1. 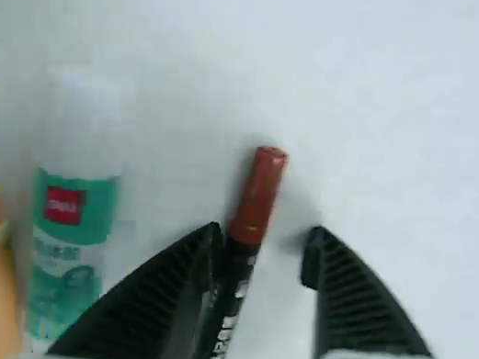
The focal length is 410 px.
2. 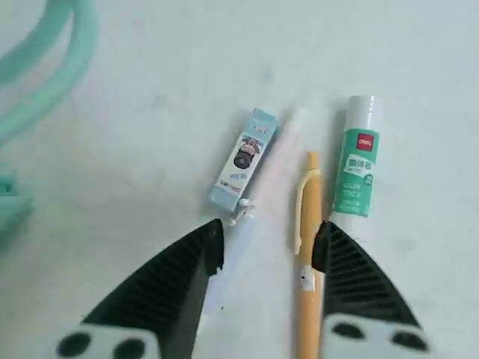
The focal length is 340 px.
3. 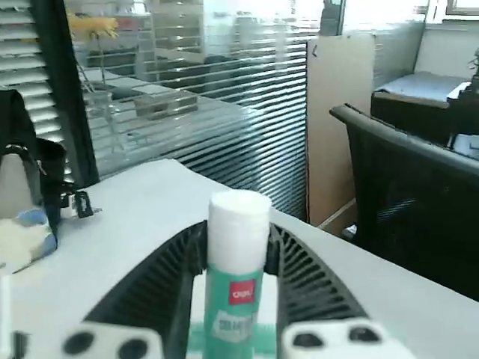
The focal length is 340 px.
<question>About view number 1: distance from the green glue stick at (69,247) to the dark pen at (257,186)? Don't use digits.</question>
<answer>Five centimetres</answer>
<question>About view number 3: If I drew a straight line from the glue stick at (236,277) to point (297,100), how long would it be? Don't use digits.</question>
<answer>One hundred centimetres</answer>
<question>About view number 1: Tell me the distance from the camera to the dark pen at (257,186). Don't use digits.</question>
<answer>Ten centimetres</answer>
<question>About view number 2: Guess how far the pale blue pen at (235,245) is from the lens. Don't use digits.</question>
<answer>Nineteen centimetres</answer>
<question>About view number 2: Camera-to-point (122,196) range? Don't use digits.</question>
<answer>Twenty centimetres</answer>
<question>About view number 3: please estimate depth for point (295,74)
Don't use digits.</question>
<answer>One hundred three centimetres</answer>
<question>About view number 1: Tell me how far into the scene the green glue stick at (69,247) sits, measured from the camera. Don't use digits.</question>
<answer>Ten centimetres</answer>
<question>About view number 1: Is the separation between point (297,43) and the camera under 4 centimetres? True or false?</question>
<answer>False</answer>
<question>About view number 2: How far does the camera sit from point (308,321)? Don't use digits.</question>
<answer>Eighteen centimetres</answer>
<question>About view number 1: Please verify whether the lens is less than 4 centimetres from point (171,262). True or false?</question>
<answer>False</answer>
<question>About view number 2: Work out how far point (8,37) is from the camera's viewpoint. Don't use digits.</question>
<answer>Twenty-one centimetres</answer>
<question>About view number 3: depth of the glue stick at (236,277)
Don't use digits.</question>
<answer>Twelve centimetres</answer>
